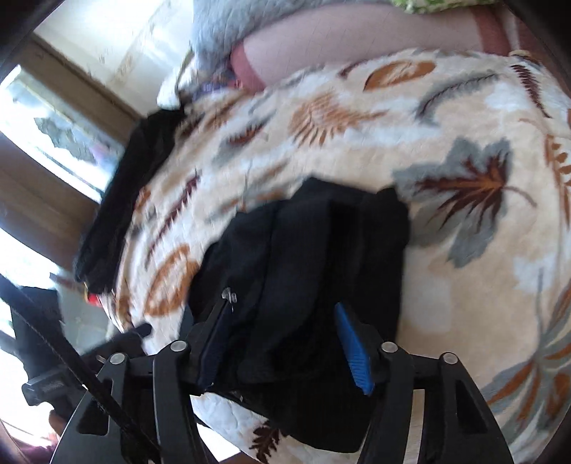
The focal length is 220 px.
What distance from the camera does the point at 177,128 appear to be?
0.68 meters

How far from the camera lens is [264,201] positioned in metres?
0.27

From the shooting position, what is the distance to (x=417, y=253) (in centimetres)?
15.0

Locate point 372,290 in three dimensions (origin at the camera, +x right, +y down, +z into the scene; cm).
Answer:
(5.8, 2.9, 13.2)

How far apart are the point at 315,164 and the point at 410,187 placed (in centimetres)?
11.9

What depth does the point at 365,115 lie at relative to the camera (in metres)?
0.24

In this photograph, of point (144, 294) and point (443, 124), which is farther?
point (144, 294)

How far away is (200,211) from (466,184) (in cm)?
36.8

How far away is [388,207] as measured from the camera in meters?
0.15

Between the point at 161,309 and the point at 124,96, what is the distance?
1375mm

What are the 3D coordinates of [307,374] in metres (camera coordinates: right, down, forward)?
(0.016, 0.079, 0.118)

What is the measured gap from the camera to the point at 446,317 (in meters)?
0.12

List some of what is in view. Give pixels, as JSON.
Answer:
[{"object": "pants", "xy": [314, 257]}]

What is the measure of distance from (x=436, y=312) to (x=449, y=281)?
0.083ft

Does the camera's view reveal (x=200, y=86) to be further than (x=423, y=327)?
Yes

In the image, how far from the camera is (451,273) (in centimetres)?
12.7

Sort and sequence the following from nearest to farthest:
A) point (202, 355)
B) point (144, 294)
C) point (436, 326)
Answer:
point (202, 355) < point (436, 326) < point (144, 294)

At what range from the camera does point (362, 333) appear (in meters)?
0.08
